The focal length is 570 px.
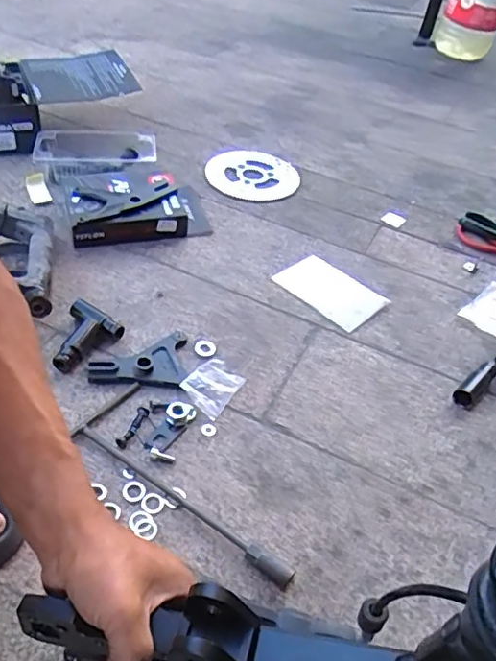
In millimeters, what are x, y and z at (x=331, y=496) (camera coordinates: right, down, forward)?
(90, 181, 608)

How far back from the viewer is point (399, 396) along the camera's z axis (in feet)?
2.388

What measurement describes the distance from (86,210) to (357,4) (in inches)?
53.19

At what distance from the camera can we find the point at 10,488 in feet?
1.090

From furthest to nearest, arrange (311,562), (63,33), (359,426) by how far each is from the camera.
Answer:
(63,33) → (359,426) → (311,562)

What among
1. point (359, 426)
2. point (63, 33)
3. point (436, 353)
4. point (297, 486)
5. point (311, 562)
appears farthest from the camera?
point (63, 33)

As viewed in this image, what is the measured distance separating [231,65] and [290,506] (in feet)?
3.896

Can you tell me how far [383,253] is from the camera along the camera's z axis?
0.940 meters

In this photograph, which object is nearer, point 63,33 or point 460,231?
point 460,231

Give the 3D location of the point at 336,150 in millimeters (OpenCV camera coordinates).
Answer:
(170, -347, 1167)

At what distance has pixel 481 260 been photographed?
3.117ft

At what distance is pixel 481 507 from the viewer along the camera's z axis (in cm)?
61.9

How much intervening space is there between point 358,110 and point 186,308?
763 millimetres

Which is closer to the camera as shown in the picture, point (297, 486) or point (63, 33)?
point (297, 486)

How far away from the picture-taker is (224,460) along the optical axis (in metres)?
0.626

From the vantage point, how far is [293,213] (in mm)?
985

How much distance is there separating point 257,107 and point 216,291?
0.599 m

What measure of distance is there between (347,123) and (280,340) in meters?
0.681

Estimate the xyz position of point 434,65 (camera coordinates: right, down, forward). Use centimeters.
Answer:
(46.5, -65.9, 154.2)

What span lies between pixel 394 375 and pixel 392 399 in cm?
4.1

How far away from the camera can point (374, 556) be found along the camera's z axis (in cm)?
56.4

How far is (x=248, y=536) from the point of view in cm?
56.0

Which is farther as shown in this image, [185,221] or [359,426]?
[185,221]
